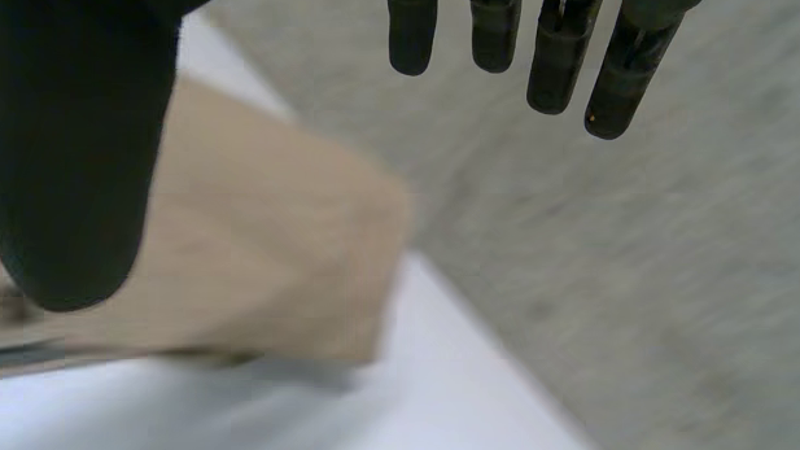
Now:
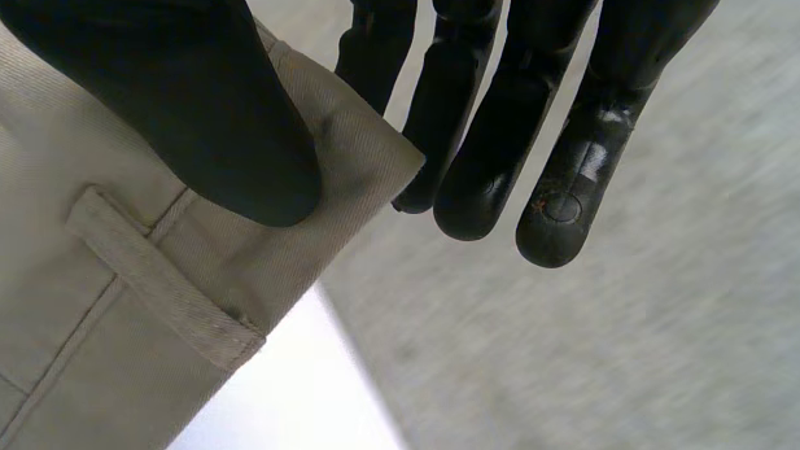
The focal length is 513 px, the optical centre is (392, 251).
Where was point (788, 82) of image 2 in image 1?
out of view
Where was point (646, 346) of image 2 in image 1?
out of view
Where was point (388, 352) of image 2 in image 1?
[519, 314]
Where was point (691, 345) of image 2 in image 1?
out of view
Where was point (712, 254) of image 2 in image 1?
out of view
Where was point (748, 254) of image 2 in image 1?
out of view
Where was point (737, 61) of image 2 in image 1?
out of view
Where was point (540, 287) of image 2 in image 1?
[690, 198]
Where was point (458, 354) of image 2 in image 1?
[605, 298]
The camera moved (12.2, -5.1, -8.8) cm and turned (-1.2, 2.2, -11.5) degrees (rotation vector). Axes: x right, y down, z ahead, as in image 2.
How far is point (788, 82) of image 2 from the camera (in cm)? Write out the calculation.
Same point in image 1: out of view, so can't triangulate
Depth by eye ≈ 55.8 cm
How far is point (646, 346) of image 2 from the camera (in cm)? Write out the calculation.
Same point in image 1: out of view, so can't triangulate
Depth by eye ≈ 60.7 cm
